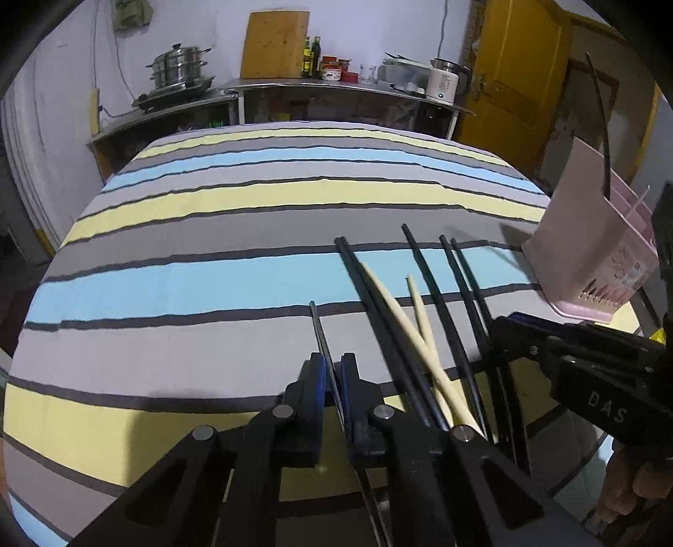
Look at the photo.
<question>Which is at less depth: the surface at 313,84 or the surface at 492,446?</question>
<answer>The surface at 492,446</answer>
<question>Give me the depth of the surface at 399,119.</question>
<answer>Approximately 1226 mm</answer>
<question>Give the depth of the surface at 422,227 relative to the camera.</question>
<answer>Approximately 209 mm</answer>
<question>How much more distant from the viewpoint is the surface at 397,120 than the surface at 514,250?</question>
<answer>Approximately 1019 mm</answer>
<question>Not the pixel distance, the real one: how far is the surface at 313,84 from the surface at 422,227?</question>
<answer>Approximately 996 mm</answer>
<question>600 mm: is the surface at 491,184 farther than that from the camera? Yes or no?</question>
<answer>No</answer>
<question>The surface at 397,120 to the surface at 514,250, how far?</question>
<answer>Approximately 1421 mm</answer>
